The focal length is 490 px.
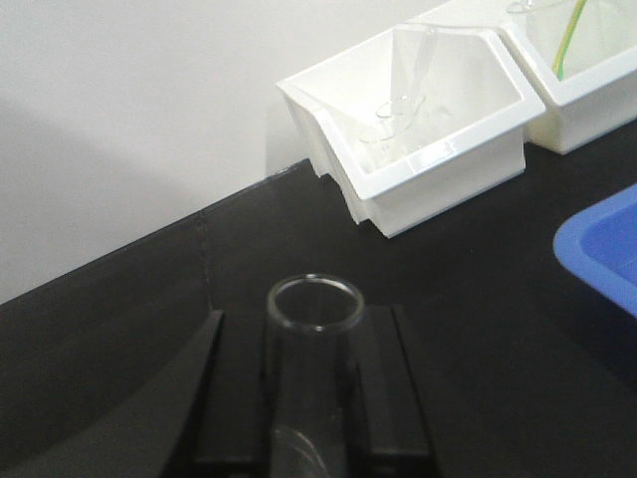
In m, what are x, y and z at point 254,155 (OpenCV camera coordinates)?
(-0.071, -0.081, 0.625)

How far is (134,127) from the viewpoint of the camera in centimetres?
57.8

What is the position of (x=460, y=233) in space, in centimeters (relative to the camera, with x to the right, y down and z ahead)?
(11.4, 1.1, 37.3)

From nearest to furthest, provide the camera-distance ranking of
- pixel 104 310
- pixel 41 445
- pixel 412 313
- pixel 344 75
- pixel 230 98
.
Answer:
pixel 412 313, pixel 41 445, pixel 104 310, pixel 344 75, pixel 230 98

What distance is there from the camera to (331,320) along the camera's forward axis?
0.315 feet

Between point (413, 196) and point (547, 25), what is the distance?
215 mm

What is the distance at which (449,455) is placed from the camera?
7.2 centimetres

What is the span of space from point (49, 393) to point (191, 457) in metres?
0.408

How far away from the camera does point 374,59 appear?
55.1 cm

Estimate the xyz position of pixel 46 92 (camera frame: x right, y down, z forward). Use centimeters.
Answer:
(-29.2, -14.1, 54.3)

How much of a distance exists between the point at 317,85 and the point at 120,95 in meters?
0.225

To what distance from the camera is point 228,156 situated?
0.617m

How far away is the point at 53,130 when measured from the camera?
0.560m

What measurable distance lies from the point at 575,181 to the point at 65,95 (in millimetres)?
517

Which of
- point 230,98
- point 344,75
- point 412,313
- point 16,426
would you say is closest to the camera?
point 412,313

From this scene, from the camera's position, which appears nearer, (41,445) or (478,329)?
(478,329)

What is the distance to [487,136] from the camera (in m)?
0.365

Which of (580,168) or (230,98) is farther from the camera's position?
(230,98)

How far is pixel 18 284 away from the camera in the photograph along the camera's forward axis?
616mm

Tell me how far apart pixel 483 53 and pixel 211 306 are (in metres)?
0.306

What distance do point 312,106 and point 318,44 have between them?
214mm

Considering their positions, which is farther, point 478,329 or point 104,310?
point 104,310

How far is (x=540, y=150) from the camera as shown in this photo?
16.72 inches
